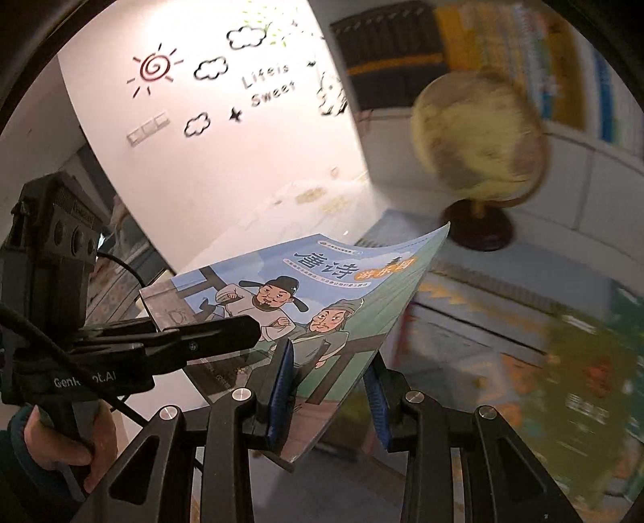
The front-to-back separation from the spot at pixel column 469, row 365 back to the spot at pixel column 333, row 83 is 1352 millimetres.
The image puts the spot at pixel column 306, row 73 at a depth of 1382 millimetres.
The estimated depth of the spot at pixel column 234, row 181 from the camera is 1379 millimetres.
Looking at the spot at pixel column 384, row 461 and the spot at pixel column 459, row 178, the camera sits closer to the spot at pixel column 384, row 461.
